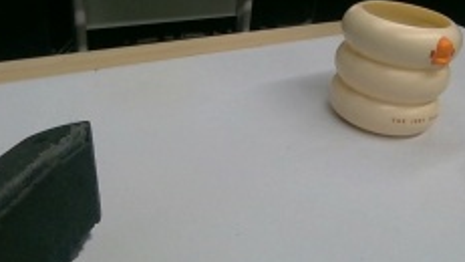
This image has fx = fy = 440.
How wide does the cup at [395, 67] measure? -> 9.8 cm
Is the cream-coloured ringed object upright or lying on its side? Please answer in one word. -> Upright
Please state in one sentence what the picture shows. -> The picture shows a cream-coloured, ringed cup with an orange detail on a white tabletop, with a dark, angular object at the lower left.
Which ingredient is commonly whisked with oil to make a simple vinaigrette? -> Vinegar
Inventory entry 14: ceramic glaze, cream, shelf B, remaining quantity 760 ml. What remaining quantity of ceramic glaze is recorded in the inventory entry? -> The recorded remaining quantity is 760 ml.
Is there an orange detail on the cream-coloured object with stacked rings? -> Yes, there is an orange detail on its side.
